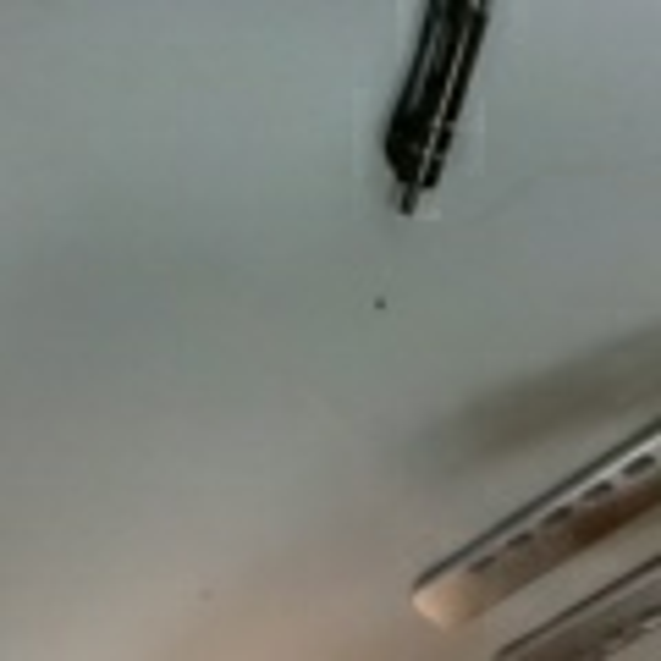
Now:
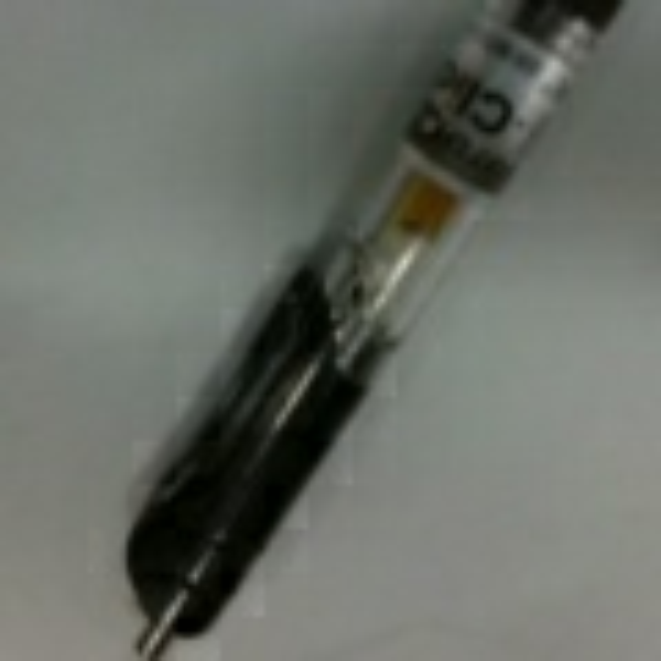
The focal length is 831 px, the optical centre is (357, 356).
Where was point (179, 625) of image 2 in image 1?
[421, 181]
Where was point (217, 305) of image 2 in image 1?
[402, 7]
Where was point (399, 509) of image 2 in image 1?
[518, 102]
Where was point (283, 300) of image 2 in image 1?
out of view
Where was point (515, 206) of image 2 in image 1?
out of view
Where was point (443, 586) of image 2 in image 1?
[552, 145]
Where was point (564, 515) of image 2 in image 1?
[607, 78]
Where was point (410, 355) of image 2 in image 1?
[505, 4]
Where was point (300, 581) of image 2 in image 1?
[474, 164]
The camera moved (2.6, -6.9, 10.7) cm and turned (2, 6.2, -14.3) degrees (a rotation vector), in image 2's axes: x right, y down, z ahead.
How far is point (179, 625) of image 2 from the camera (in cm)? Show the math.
Match in image 1: (421, 181)
Lens distortion: small
Corrected for the turn = (421, 181) rotated by (-2, -6.2, 14.3) degrees = (369, 221)
Parallax in y = 221 − 625 = -404 px
Pixels from centre = 221 − 356 = -135 px
Depth = (focal length × move down − pixels from centre × move ahead) / parallax = (831 × (-6.9) − (-135) × 10.7) / (-404) = (-5733.9 − (-1444.5)) / (-404) = -4289.4 / (-404) = 10.6 cm
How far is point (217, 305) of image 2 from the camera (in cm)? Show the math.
Match in image 1: (402, 7)
Lens distortion: small
Corrected for the turn = (402, 7) rotated by (-2, -6.2, 14.3) degrees = (393, 53)
Parallax in y = 53 − 305 = -252 px
Pixels from centre = 53 − 356 = -303 px
Depth = (focal length × move down − pixels from centre × move ahead) / parallax = (831 × (-6.9) − (-303) × 10.7) / (-252) = (-5733.9 − (-3242.1)) / (-252) = -2491.8 / (-252) = 9.9 cm
